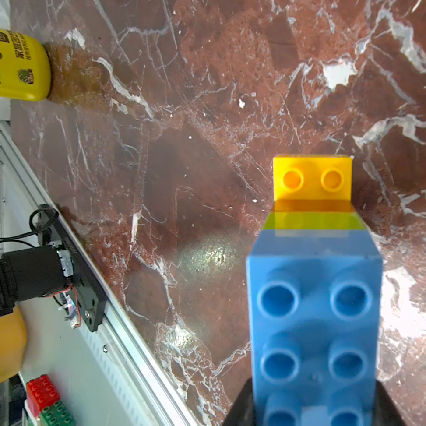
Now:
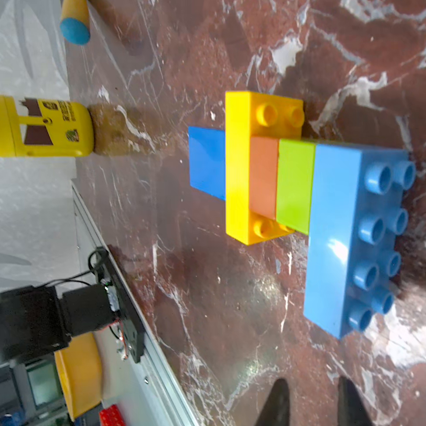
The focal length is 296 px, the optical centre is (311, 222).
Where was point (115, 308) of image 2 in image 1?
[68, 273]
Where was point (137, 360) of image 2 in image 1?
[94, 329]
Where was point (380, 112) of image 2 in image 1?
[422, 145]
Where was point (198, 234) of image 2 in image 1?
[202, 212]
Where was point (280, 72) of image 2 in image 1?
[330, 87]
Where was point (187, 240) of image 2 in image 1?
[186, 215]
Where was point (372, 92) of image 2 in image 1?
[418, 128]
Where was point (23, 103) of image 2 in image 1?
out of view
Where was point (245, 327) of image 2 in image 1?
hidden
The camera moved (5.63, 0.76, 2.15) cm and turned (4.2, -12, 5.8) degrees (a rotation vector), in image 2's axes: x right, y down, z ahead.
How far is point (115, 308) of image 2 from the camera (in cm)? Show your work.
Match in image 1: (68, 273)
Lens distortion: small, but non-square pixels can throw off triangulation
Estimated depth ≈ 43.4 cm
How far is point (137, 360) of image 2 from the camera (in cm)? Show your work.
Match in image 1: (94, 329)
Lens distortion: small, but non-square pixels can throw off triangulation
Estimated depth ≈ 42.1 cm
